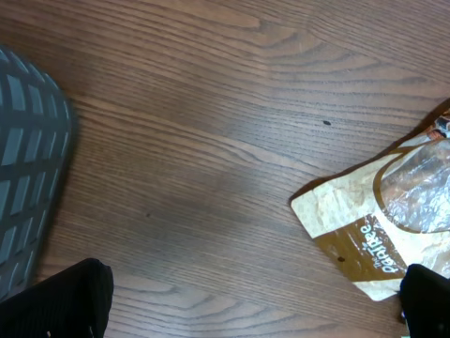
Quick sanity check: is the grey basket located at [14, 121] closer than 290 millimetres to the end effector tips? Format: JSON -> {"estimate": true}
